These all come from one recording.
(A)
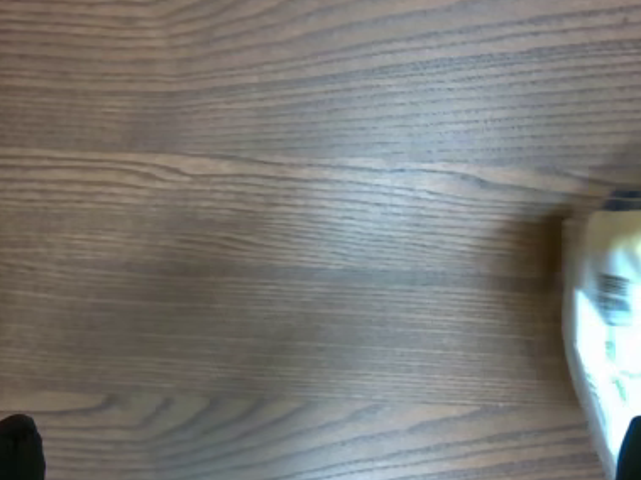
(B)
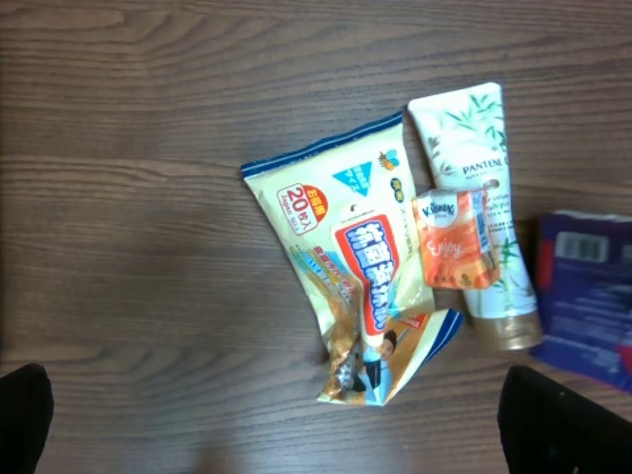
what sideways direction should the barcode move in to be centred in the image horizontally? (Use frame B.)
left

